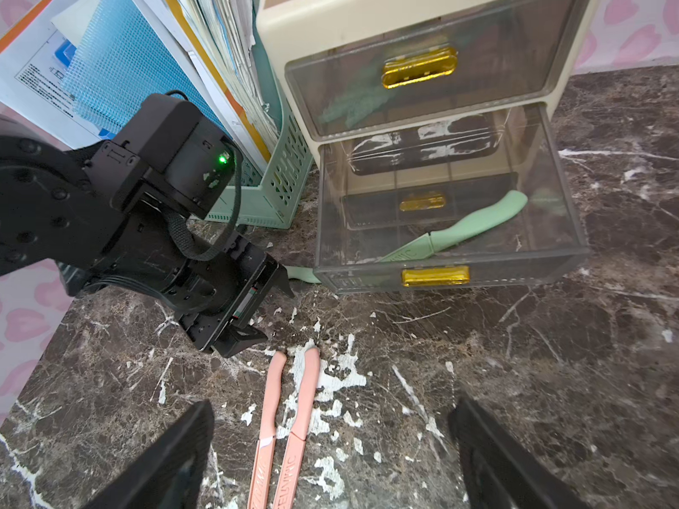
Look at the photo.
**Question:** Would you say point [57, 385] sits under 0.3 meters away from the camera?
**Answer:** No

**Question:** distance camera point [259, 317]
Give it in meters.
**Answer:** I'd say 0.386 meters.

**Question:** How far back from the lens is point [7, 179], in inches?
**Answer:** That's 4.6 inches.

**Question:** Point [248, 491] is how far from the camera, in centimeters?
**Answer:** 30.1 centimeters, roughly.

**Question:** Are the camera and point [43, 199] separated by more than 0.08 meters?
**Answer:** Yes

